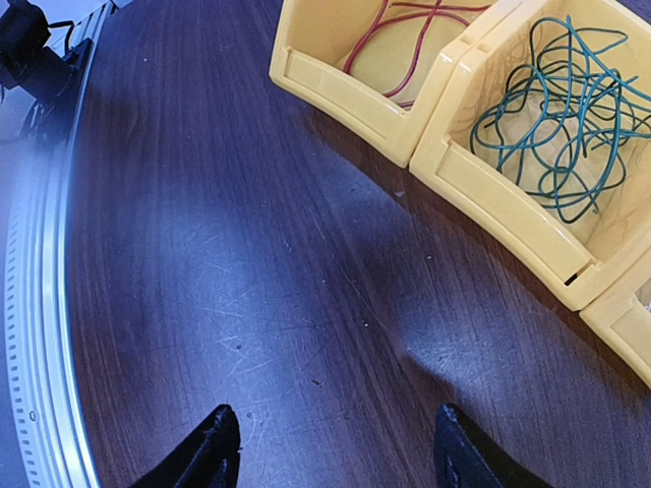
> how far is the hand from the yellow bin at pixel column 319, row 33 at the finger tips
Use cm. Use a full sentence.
The yellow bin at pixel column 319, row 33 lies roughly 24.2cm from the fingertips.
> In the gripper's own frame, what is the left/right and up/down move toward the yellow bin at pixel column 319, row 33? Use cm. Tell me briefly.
Go 1.0cm to the left and 13.8cm up.
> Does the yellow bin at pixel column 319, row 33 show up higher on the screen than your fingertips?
Yes.
